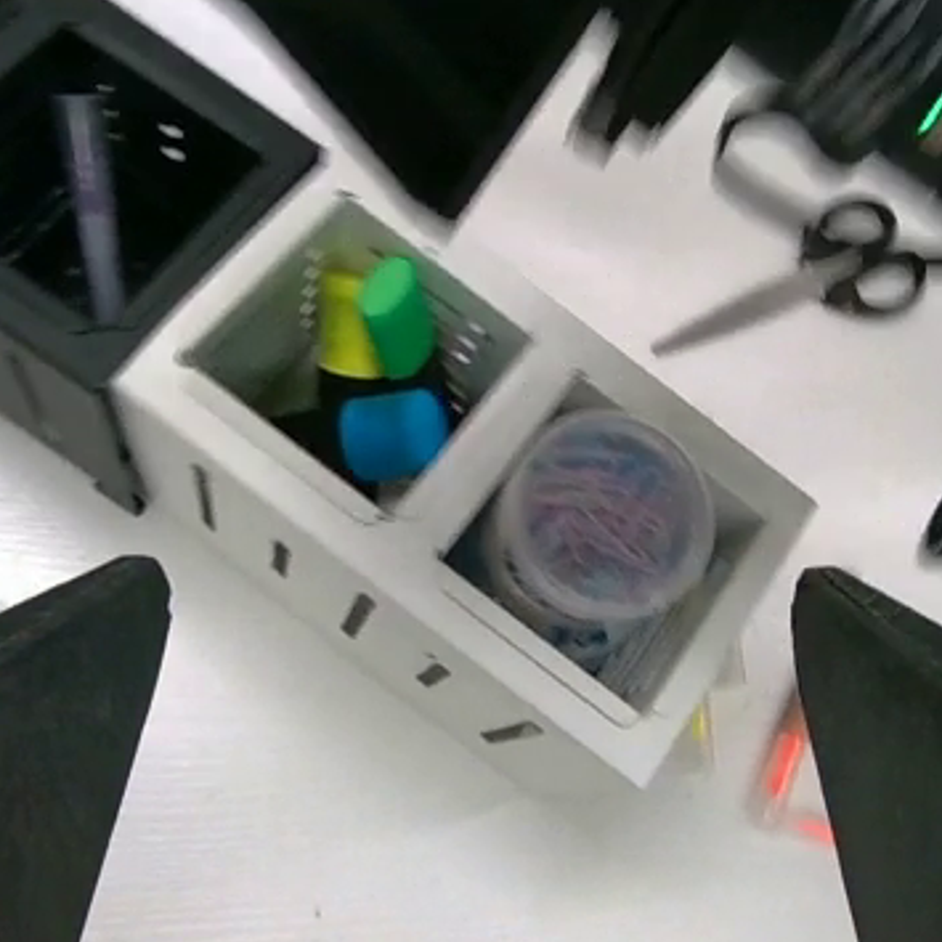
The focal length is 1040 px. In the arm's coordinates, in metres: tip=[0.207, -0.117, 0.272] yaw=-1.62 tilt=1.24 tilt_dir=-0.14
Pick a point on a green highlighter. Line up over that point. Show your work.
Green highlighter: at (396, 309)
Going straight down, the gripper lands at: (328, 739)
Gap right in the picture ≈ 0.003 m
Gap up in the picture ≈ 0.116 m
Picture right, in the arm's axes = (cos(yaw), sin(yaw)) = (cos(-1.62), sin(-1.62)) = (-0.049, -0.999)
Picture up, in the arm's axes = (-sin(yaw), cos(yaw)) = (0.999, -0.049)
Move = gap right × picture right + gap up × picture up = 0.003 × (-0.049, -0.999) + 0.116 × (0.999, -0.049) = (0.116, -0.009) m
Target = tip + move = (0.207, -0.117) + (0.116, -0.009) = (0.323, -0.126) m
Distance to move = √(0.116² + (-0.009)²) = 0.116 m
Lined up already (within 0.02 m)? 0.116 ≥ 0.02, so no
